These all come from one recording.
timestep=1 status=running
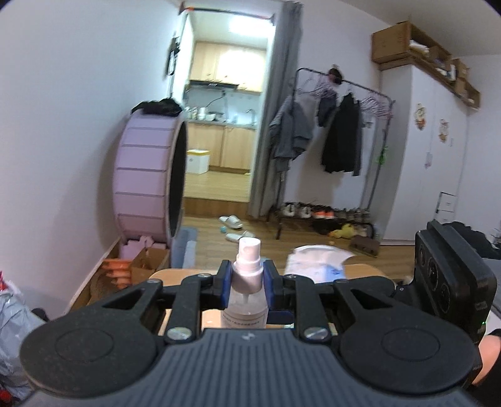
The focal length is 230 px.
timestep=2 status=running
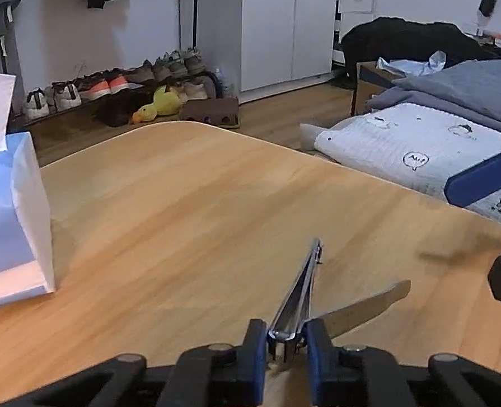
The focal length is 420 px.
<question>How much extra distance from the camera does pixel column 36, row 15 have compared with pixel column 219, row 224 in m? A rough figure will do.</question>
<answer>by 1.3 meters</answer>
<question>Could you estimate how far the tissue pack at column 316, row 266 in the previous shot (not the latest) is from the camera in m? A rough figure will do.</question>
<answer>The camera is 0.4 meters from the tissue pack at column 316, row 266 in the previous shot (not the latest).</answer>
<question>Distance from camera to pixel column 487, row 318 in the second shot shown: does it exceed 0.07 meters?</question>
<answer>yes</answer>
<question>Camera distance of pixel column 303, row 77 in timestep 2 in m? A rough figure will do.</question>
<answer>That's 2.2 meters.</answer>
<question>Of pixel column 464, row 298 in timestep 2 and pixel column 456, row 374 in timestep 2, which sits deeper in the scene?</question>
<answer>Farther: pixel column 464, row 298 in timestep 2</answer>
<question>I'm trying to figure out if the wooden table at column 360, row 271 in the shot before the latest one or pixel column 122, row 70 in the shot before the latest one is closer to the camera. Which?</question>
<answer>The wooden table at column 360, row 271 in the shot before the latest one is nearer the lens.</answer>
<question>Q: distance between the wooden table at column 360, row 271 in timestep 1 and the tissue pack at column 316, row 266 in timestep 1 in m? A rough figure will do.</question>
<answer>Looks like 0.2 meters.</answer>
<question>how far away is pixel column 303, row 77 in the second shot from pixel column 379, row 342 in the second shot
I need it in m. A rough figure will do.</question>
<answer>Straight line: 2.2 meters.</answer>
